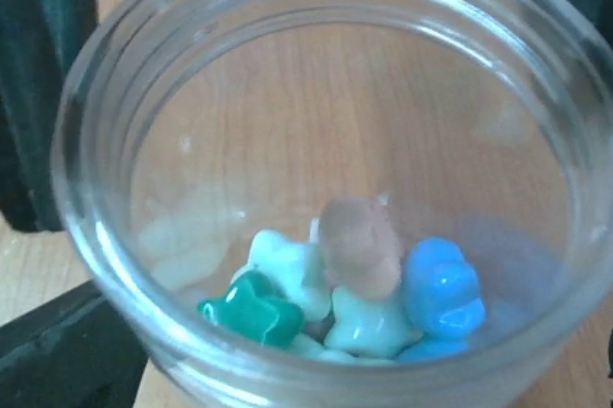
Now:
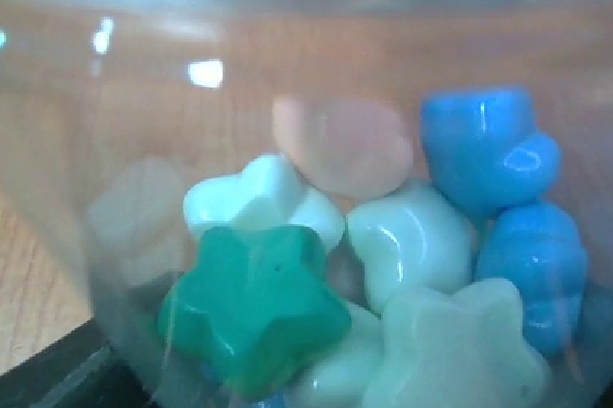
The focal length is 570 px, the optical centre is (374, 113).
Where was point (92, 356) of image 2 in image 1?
on the gripper
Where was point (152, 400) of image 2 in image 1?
on the gripper
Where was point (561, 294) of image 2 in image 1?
moved
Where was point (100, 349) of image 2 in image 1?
on the gripper
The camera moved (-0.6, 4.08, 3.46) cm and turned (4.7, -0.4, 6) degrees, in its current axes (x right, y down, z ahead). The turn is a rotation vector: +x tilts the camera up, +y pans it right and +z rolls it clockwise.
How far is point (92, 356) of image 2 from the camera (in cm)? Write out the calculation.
In image 1: it moves with the camera, so can't triangulate
Depth by eye ≈ 6.6 cm
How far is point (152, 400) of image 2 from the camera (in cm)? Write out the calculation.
In image 1: it moves with the camera, so can't triangulate
Depth by eye ≈ 7.3 cm
